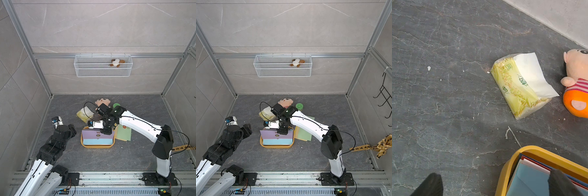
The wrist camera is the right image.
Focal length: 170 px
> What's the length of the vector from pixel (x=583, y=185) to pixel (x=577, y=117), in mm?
The estimated distance from pixel (x=577, y=117) to pixel (x=583, y=185) is 191 millimetres.
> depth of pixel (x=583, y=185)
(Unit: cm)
Looking through the camera, pixel (x=583, y=185) is about 26.9 centimetres away.
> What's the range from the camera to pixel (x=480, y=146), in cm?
Pixel (x=480, y=146) lies at roughly 31.8 centimetres from the camera.
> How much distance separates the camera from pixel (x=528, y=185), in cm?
From the lens, pixel (x=528, y=185) is about 24.9 centimetres away.
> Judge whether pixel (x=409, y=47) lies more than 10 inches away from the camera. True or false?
True
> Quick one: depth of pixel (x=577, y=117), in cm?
Pixel (x=577, y=117) sits 42.2 centimetres from the camera.
